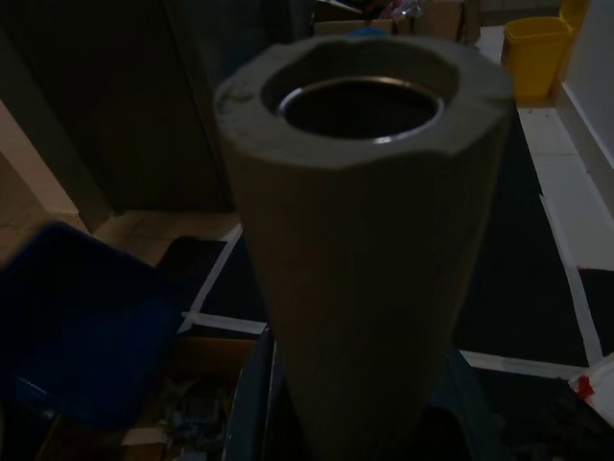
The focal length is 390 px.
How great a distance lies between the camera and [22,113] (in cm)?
107.3

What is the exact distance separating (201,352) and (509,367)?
25.07 inches

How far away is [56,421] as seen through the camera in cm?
68.9

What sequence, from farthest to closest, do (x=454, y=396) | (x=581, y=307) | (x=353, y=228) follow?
(x=581, y=307) > (x=454, y=396) > (x=353, y=228)

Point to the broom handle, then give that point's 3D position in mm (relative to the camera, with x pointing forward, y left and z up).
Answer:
[362, 250], at (44, -6, -3)

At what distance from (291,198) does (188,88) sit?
1.089 m

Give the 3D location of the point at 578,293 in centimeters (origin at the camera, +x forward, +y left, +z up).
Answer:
(90.5, -63.0, -15.3)

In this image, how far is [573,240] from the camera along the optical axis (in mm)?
1029

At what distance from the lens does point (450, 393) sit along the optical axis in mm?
68

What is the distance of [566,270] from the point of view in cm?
95.5

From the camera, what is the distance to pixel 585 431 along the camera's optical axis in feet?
2.166

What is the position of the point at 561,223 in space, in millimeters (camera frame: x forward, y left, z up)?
(1077, -704, 11)

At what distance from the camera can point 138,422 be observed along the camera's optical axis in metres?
0.814

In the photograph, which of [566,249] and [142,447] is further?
[566,249]

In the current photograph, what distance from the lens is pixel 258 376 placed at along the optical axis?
7.0 centimetres

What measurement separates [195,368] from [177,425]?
12.0cm

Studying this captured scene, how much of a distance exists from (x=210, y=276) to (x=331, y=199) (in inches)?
43.41

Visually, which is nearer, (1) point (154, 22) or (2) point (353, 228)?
(2) point (353, 228)
